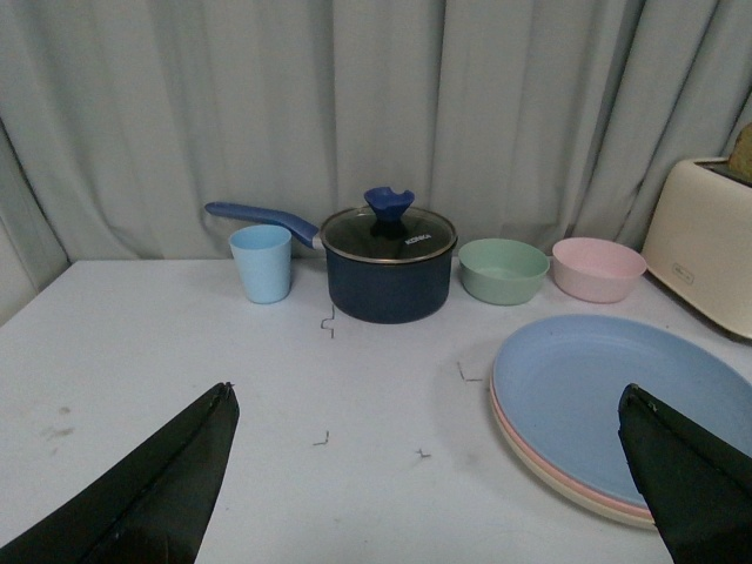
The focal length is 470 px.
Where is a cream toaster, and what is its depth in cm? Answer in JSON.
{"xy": [698, 243], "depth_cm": 57.3}
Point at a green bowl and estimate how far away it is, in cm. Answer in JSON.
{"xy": [515, 281], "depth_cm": 57.7}
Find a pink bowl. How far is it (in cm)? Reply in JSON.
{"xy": [599, 276], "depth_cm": 58.8}
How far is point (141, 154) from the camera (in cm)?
58.5
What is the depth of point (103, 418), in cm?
43.9
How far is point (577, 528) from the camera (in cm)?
34.2
